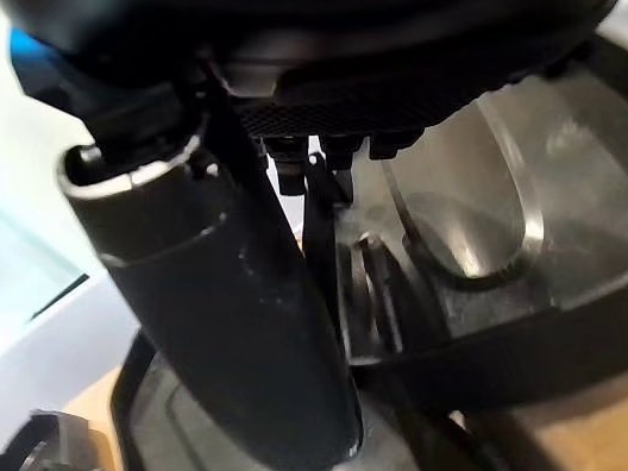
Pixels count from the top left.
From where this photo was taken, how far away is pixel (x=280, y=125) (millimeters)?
Estimated at 70 millimeters.
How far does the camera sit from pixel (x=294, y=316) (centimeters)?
About 6.4 centimeters.
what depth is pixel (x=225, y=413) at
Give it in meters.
About 0.070 meters from the camera.
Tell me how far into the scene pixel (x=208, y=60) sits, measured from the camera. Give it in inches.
About 2.0 inches from the camera.
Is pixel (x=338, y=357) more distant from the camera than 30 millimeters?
yes
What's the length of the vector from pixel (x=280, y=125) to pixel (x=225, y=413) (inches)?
Close to 2.3 inches.
